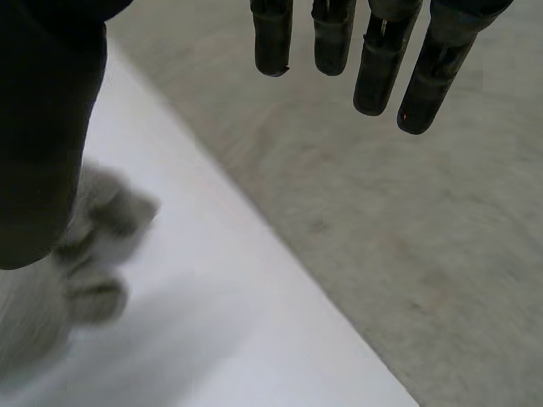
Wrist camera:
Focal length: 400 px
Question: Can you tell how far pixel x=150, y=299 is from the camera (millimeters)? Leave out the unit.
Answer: 457

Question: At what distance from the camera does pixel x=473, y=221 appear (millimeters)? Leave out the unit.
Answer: 603

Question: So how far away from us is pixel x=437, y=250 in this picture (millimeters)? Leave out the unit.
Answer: 627

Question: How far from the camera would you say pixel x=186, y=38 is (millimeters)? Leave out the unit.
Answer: 757

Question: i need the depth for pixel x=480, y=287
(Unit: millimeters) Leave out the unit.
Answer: 608

